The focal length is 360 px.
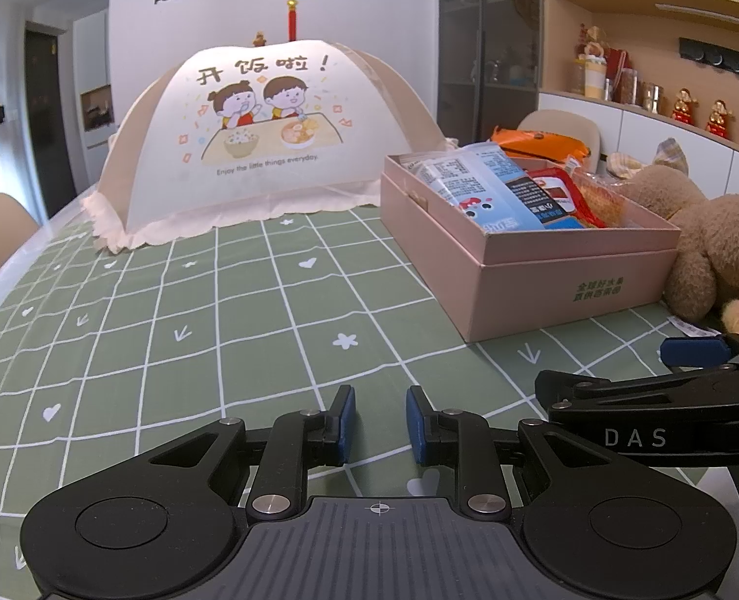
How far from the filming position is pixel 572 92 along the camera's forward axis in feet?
3.698

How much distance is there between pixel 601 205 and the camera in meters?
0.268

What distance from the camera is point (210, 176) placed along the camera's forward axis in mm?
374

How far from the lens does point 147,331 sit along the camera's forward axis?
218 millimetres

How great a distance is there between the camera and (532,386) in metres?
0.176

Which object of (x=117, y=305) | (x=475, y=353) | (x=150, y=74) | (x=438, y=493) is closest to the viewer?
(x=438, y=493)

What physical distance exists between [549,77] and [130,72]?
1965mm

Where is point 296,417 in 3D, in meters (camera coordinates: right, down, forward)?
(-0.020, 0.032, 0.095)

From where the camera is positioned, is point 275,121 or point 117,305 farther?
point 275,121

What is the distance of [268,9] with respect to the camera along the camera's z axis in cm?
138.2

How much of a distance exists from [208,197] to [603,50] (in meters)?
1.557

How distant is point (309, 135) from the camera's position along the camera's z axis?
40.2 cm

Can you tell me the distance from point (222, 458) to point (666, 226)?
32.8 centimetres

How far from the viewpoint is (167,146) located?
1.181ft

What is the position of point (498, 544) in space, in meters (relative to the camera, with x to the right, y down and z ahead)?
(0.021, 0.040, 0.047)

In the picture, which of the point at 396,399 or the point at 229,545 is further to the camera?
the point at 396,399

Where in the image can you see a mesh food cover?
(260, 143)

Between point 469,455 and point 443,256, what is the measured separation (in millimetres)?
162
